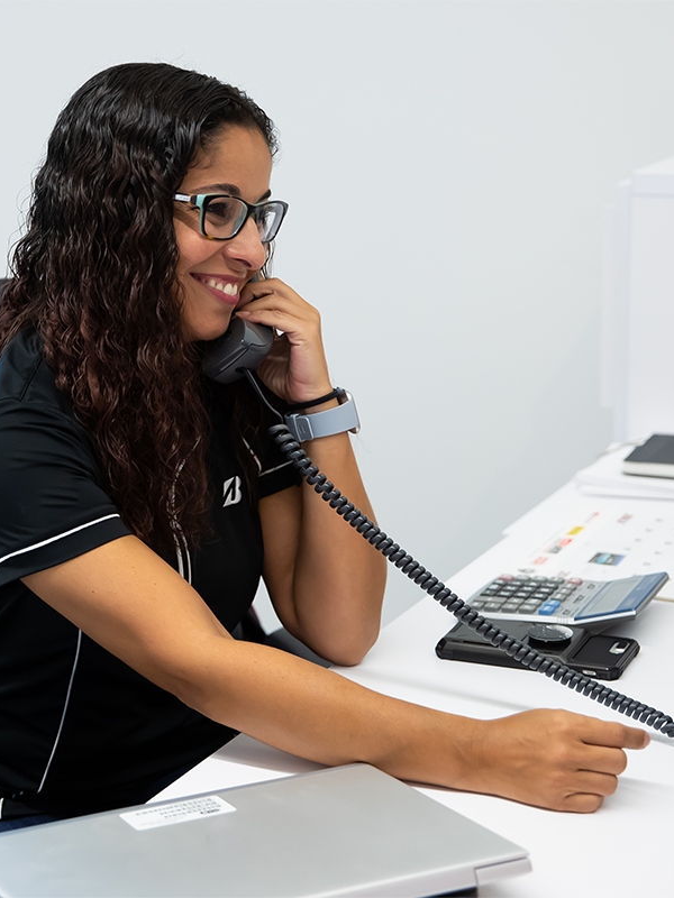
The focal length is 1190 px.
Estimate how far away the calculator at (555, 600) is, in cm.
131.9
